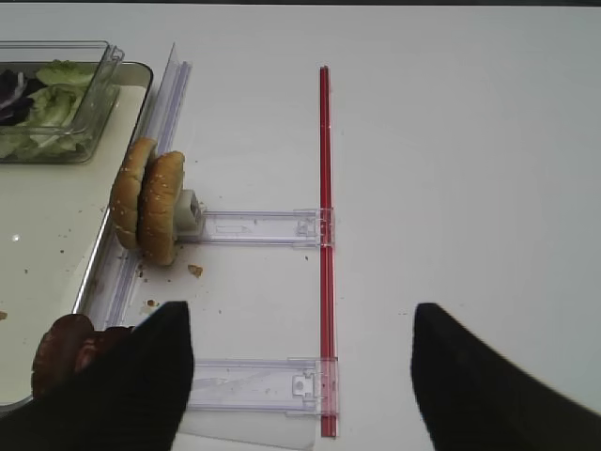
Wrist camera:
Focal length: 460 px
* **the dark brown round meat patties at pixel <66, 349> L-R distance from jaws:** left by 0.139 meters
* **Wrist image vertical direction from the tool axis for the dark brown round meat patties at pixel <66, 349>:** down
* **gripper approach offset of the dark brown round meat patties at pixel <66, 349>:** 0.126 meters
